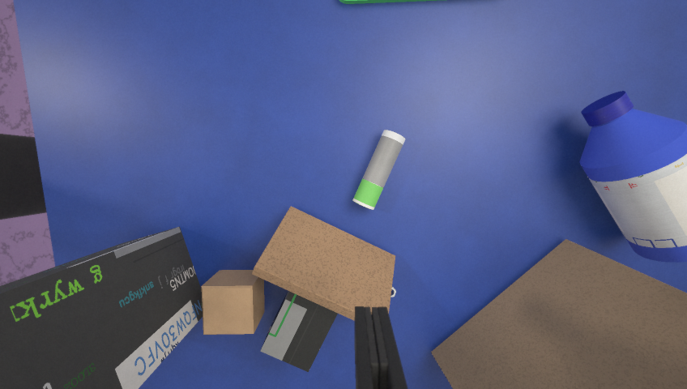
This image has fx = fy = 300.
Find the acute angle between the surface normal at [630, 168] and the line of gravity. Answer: 50 degrees
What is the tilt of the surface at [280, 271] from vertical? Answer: 35 degrees
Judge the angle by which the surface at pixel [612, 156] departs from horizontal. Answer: 69 degrees
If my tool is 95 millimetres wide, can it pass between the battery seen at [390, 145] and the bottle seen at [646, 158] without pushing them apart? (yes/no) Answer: Yes
